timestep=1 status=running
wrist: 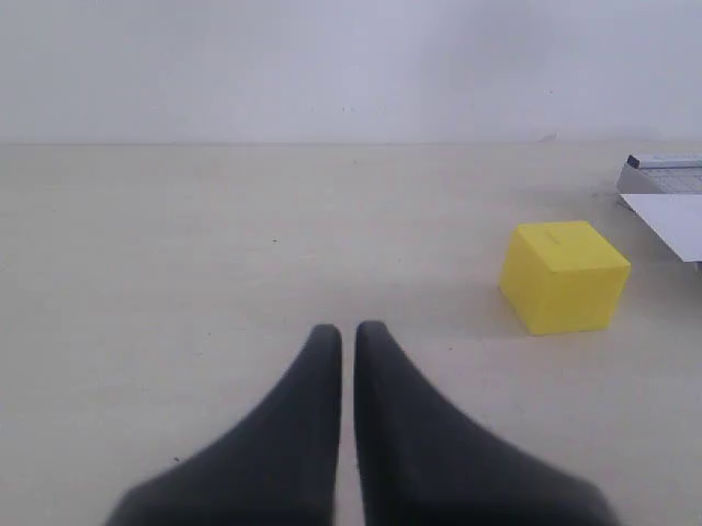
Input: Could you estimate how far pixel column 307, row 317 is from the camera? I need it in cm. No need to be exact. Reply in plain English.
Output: Looks like 40 centimeters.
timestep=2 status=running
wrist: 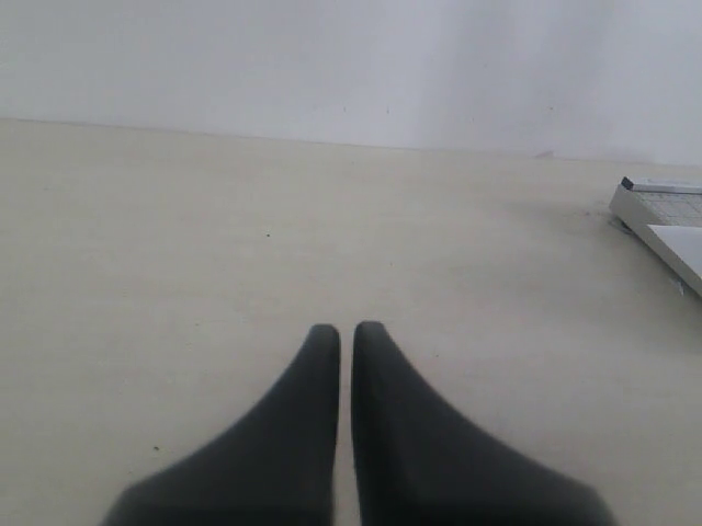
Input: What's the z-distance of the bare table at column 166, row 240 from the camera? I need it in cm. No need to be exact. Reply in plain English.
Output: Depth: 46 centimeters.
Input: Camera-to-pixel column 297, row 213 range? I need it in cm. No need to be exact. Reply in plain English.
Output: Maybe 53 centimeters.
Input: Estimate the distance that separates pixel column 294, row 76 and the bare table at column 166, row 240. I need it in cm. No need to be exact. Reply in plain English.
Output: Just about 27 centimeters.
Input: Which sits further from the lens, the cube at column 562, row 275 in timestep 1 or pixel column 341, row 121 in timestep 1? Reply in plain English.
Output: Pixel column 341, row 121 in timestep 1 sits farther back.
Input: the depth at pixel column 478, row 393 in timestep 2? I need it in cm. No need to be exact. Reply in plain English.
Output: I'd estimate 35 centimeters.
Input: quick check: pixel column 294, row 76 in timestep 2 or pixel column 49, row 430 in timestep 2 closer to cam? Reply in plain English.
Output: Pixel column 49, row 430 in timestep 2 is closest.
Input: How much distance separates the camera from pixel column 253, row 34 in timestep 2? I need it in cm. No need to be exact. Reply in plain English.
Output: 59 centimeters from the camera.
